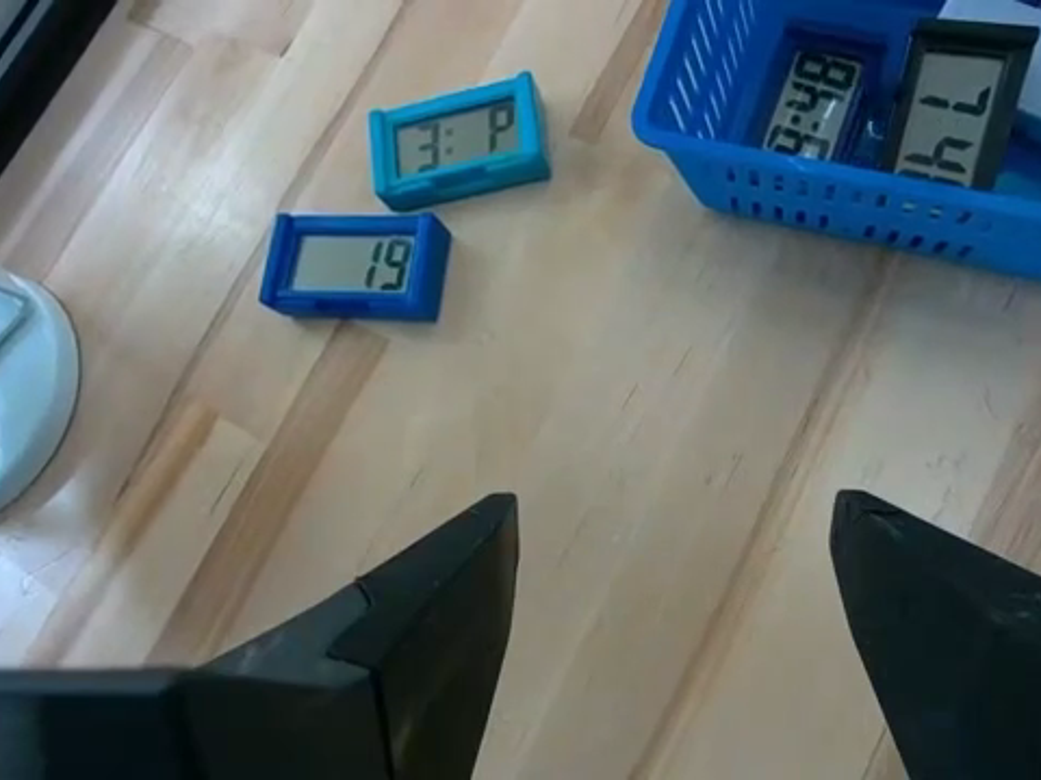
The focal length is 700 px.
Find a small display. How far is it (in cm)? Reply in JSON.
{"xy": [968, 55], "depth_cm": 20.5}
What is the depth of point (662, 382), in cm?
23.1
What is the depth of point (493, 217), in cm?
25.5
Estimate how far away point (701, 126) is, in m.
0.22
